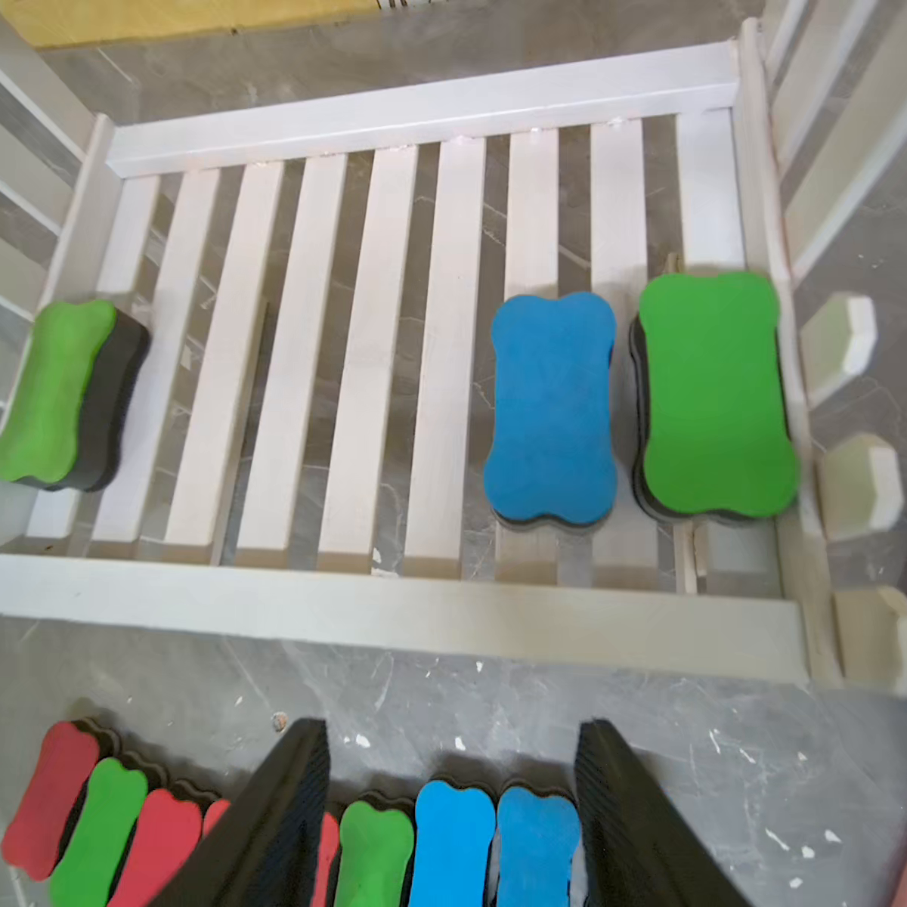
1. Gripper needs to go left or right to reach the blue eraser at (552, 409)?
right
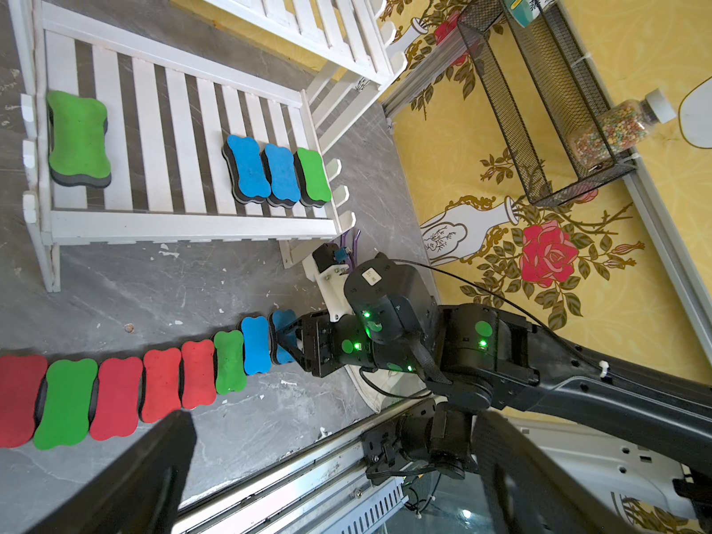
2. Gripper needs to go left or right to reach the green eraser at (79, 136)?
left
